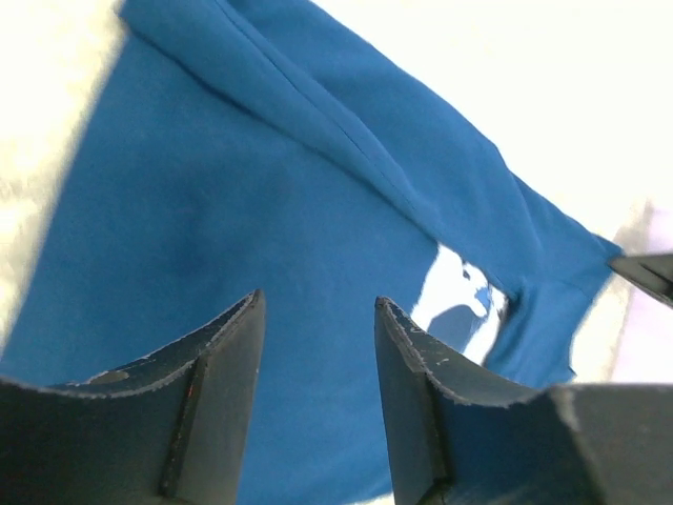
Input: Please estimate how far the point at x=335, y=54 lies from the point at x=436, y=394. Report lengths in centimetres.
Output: 21.5 centimetres
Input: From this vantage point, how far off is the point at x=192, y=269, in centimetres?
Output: 21.5 centimetres
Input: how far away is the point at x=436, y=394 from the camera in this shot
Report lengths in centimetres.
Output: 6.6 centimetres
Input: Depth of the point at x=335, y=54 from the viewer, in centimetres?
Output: 23.2 centimetres
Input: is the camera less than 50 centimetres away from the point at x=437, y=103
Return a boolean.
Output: True
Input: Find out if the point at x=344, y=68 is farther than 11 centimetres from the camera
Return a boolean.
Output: True
